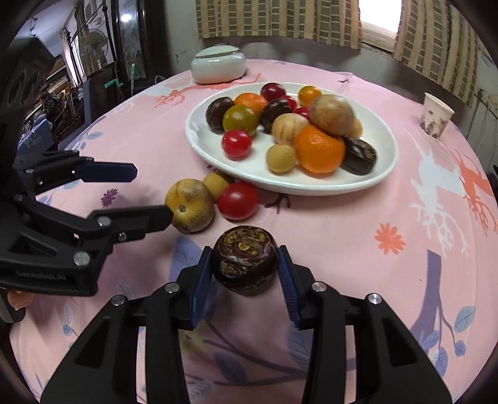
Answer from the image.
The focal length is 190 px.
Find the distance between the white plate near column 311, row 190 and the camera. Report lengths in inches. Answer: The white plate near column 311, row 190 sits about 4.9 inches away.
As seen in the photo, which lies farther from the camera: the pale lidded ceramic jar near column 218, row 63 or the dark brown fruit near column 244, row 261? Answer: The pale lidded ceramic jar is further.
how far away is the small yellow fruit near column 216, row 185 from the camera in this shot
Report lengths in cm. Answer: Somewhere near 15.5 centimetres.
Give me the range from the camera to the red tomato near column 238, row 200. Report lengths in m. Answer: Its depth is about 0.139 metres.
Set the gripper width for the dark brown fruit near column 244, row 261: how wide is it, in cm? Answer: Maybe 4.1 centimetres.
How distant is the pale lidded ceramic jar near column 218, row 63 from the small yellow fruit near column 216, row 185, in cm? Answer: Around 35.4 centimetres, point to point.
